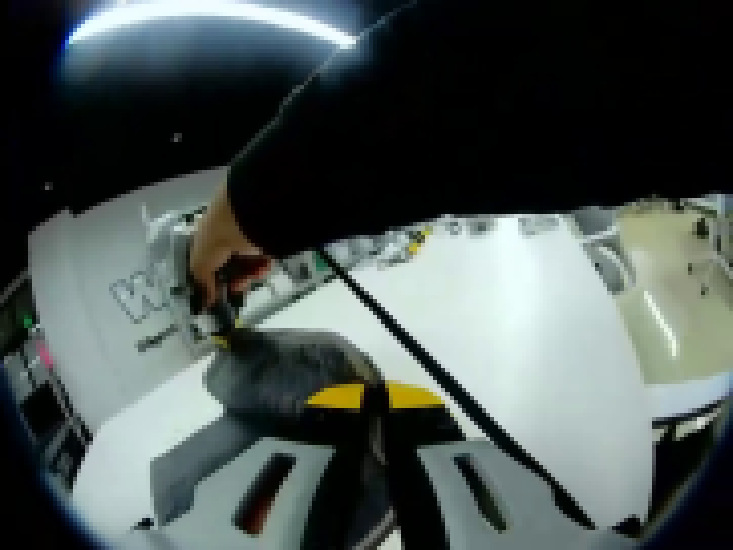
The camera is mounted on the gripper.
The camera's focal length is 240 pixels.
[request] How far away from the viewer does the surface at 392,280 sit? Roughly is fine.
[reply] 78 centimetres
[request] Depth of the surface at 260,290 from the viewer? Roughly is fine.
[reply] 247 centimetres
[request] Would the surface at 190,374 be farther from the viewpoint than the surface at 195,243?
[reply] Yes
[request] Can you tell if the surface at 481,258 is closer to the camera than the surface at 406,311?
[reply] No
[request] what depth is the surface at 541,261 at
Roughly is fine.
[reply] 39 centimetres
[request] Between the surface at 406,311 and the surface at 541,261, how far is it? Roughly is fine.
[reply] 29 centimetres
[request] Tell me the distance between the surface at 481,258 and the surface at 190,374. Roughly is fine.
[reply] 100 centimetres
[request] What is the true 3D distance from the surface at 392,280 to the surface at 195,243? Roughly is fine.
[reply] 65 centimetres
